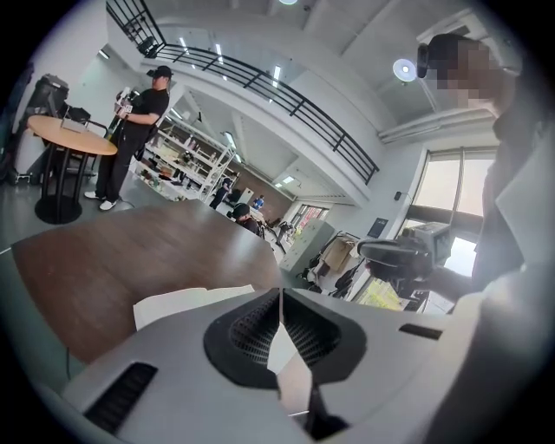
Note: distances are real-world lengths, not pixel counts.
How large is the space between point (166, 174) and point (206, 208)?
2650 millimetres

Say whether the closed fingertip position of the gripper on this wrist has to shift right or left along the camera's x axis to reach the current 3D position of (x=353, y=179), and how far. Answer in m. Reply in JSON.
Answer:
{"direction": "right", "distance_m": 1.691}

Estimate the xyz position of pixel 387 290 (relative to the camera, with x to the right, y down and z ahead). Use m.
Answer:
(1.928, 1.215, 1.807)

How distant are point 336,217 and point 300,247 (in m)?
1.428

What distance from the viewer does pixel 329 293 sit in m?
2.071

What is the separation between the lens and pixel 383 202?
8.029ft

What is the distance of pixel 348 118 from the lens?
107.10 inches

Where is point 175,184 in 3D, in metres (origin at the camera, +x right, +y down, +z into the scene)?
(-2.355, -0.889, 2.440)

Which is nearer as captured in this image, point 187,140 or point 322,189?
point 187,140

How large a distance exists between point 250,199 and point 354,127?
474.5 centimetres

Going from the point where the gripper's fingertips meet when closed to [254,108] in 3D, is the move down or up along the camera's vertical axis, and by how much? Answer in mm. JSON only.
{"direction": "up", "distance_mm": 2394}

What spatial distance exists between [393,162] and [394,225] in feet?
6.260

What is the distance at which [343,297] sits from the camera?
187.5cm

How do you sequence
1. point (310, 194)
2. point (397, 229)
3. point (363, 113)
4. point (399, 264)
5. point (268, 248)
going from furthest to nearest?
point (310, 194) → point (363, 113) → point (397, 229) → point (268, 248) → point (399, 264)

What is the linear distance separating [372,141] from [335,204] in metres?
2.267

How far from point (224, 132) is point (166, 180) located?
252.5cm

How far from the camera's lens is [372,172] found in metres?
3.041

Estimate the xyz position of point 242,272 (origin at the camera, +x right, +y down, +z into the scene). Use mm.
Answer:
(-162, 214, 535)

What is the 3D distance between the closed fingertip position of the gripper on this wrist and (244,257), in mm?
626

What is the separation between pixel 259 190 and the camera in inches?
232.12

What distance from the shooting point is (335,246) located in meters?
2.590

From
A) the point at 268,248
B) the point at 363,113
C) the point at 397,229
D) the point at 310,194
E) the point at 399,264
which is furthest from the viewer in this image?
the point at 310,194

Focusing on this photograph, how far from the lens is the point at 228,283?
0.420 meters

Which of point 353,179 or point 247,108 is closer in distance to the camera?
point 247,108

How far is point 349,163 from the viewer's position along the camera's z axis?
2947 millimetres

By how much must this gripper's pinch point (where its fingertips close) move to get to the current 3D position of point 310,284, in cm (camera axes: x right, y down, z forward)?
(75.7, 146.4, 290.2)

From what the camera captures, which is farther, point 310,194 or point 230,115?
point 310,194
